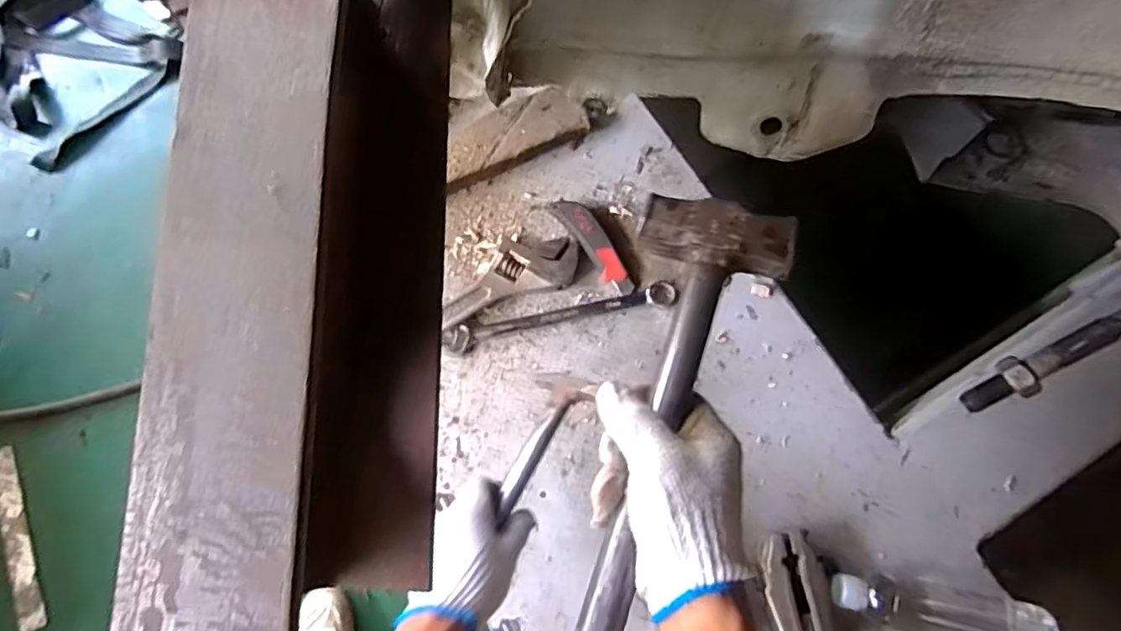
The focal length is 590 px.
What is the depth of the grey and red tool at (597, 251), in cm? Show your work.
Edges: (561, 200), (632, 291)
True size parallel to the image plane ~ 14.6 cm
Size in pixels = sqrt((632 - 561)**2 + (291 - 200)**2) = 115 px
Depth = focal length * true size / size in pixels = 590 * 14.6 / 115 = 74.9 cm
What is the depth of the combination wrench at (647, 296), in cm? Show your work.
Edges: (442, 343), (676, 288)
True size parallel to the image plane ~ 29.3 cm
Size in pixels = sqrt((676 - 442)**2 + (343 - 288)**2) = 240 px
Depth = focal length * true size / size in pixels = 590 * 29.3 / 240 = 72.0 cm
